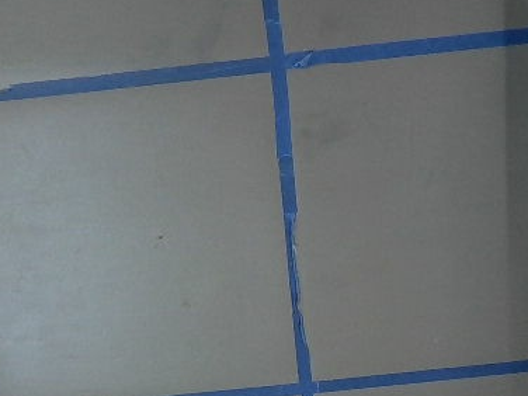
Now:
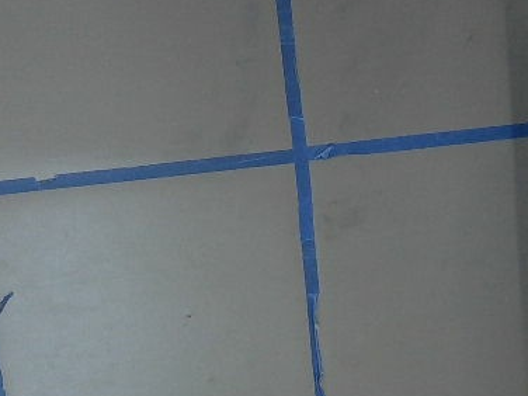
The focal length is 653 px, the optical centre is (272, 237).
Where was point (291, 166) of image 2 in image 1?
[267, 75]
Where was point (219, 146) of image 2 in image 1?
[189, 53]
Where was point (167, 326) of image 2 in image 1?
[137, 248]
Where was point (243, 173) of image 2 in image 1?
[215, 83]
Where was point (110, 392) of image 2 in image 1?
[79, 316]
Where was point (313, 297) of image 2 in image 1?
[291, 216]
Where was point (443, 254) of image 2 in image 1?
[427, 171]
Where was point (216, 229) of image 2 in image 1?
[187, 144]
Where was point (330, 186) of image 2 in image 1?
[309, 97]
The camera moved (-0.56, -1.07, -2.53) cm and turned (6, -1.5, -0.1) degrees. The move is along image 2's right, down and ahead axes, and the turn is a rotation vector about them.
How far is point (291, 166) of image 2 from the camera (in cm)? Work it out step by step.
In image 1: (267, 75)
Lens distortion: small
Without the rotation = (267, 75) rotated by (-6, 1.5, 0.1) degrees = (284, 146)
Shift in y = 146 - 166 = -20 px
Pixels from centre = 146 - 237 = -91 px
Depth = (focal length × move down - pixels from centre × move ahead) / shift = (653 × (-1.07) - (-91) × (-2.53)) / (-20) = (-698.71 - 230.23) / (-20) = -928.94 / (-20) = 46.4 cm
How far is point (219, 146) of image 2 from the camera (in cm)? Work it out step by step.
In image 1: (189, 53)
Lens distortion: small
Without the rotation = (189, 53) rotated by (-6, 1.5, 0.1) degrees = (208, 125)
Shift in y = 125 - 146 = -21 px
Pixels from centre = 125 - 237 = -112 px
Depth = (focal length × move down - pixels from centre × move ahead) / shift = (653 × (-1.07) - (-112) × (-2.53)) / (-21) = (-698.71 - 283.36) / (-21) = -982.07 / (-21) = 46.8 cm
